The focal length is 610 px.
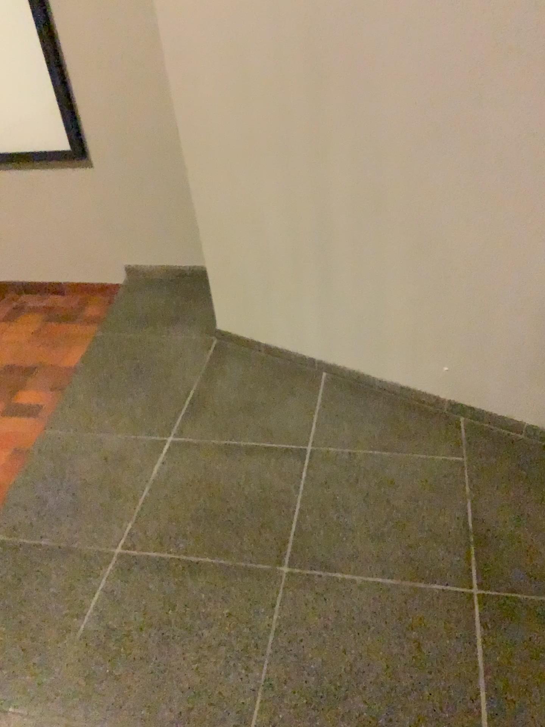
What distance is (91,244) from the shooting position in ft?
12.1

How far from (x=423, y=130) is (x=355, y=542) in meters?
1.34

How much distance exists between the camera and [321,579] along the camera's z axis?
1.89 meters

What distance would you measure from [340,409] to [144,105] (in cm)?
186

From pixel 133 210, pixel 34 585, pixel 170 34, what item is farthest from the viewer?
pixel 133 210

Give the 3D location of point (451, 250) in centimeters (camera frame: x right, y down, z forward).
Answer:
(62, -36, 208)

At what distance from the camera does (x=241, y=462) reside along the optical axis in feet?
7.71

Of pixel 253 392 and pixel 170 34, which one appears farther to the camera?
pixel 253 392

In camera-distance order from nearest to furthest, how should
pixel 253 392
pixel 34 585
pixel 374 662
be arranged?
pixel 374 662
pixel 34 585
pixel 253 392

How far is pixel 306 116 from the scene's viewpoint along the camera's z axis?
6.93 ft

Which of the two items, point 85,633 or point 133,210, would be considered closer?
point 85,633

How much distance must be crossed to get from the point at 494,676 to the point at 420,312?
48.2 inches

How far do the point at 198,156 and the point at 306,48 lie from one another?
70cm

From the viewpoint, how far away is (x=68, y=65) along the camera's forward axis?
9.94 feet

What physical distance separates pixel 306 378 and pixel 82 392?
104 cm

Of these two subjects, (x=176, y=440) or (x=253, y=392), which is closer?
(x=176, y=440)

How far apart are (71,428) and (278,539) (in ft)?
3.60

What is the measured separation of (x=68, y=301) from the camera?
151 inches

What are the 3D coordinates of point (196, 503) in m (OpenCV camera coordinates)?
(-0.27, 0.53, 2.21)

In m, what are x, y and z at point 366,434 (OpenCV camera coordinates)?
(0.38, 0.31, 2.40)

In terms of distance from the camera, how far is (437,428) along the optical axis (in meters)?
2.38

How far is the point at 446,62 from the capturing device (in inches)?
69.4

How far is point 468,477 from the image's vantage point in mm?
2170
